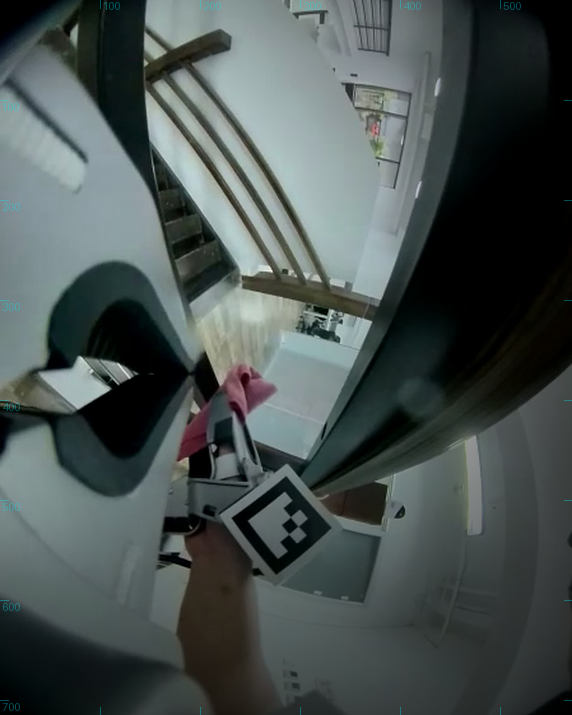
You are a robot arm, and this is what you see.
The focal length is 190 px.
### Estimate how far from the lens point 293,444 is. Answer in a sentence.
Seen from the camera, point 293,444 lies at a depth of 2279mm.

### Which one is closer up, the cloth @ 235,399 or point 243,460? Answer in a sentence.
In the depth comparison of the cloth @ 235,399 and point 243,460, the closer one is point 243,460.

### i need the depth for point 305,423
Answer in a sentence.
The camera is separated from point 305,423 by 2467mm.

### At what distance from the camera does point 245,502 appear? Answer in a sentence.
The depth of point 245,502 is 103mm.

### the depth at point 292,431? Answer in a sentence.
The z-distance from the camera to point 292,431 is 2388mm.

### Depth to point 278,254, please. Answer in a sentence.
The scene depth at point 278,254 is 1336mm.

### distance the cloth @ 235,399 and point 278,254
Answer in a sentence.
The 3D distance between the cloth @ 235,399 and point 278,254 comes to 1405mm.

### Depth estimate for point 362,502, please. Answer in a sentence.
Relative to the camera, point 362,502 sits at a depth of 463mm.

